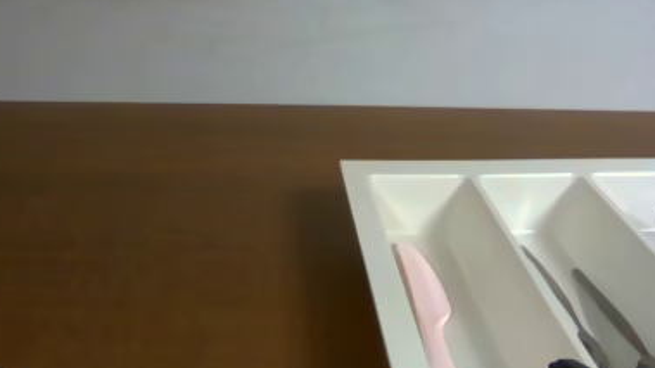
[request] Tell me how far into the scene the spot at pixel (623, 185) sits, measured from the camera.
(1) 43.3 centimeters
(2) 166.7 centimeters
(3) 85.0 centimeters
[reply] 1
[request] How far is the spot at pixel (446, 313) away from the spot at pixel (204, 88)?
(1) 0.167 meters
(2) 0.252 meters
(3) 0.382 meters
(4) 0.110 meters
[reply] 3
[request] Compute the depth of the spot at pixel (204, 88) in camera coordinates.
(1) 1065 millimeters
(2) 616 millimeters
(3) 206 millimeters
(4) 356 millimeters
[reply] 2
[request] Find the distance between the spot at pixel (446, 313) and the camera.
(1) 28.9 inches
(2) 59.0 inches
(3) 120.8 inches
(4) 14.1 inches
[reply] 4
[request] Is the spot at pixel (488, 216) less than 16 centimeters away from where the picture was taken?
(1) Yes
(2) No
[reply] 2
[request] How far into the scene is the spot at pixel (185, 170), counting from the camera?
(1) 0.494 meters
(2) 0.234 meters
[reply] 1
